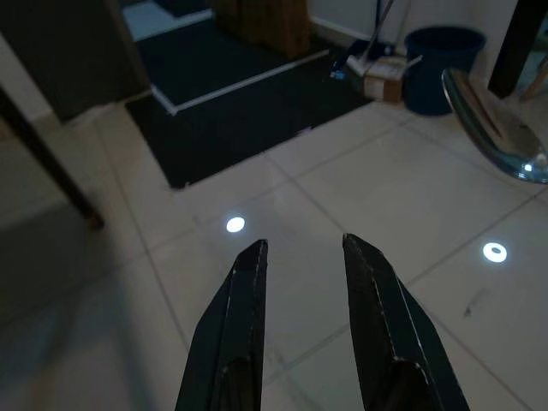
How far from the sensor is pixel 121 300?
0.98 m

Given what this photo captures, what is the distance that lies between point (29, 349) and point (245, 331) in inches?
43.91

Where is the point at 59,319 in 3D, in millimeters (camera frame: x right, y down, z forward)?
(-606, 322, 959)

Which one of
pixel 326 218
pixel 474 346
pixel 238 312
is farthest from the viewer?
pixel 326 218

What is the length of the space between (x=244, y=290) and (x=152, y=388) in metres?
0.89

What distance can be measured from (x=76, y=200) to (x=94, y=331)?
0.42 m

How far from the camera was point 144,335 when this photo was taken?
35.45 inches

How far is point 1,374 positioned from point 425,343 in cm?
115.7

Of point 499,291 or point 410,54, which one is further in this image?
point 410,54

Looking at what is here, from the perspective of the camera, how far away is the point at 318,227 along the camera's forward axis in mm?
1081

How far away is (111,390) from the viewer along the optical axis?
2.694ft

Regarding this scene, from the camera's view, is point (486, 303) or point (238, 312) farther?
point (486, 303)

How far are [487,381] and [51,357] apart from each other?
40.98 inches

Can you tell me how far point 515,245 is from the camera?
0.95 meters

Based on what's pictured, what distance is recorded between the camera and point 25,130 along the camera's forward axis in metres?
0.92

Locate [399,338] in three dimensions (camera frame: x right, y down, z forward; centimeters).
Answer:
(2.4, 2.7, 6.8)

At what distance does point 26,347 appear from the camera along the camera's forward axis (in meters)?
0.91

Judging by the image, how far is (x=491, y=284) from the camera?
88.8 centimetres

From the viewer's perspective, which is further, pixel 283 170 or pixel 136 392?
pixel 283 170

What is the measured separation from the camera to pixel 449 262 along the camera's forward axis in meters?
0.94

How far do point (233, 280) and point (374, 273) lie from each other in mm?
35

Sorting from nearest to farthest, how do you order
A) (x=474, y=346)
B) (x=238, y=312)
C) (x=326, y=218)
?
(x=238, y=312) < (x=474, y=346) < (x=326, y=218)

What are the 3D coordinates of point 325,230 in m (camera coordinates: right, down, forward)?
(0.146, 0.082, 1.066)
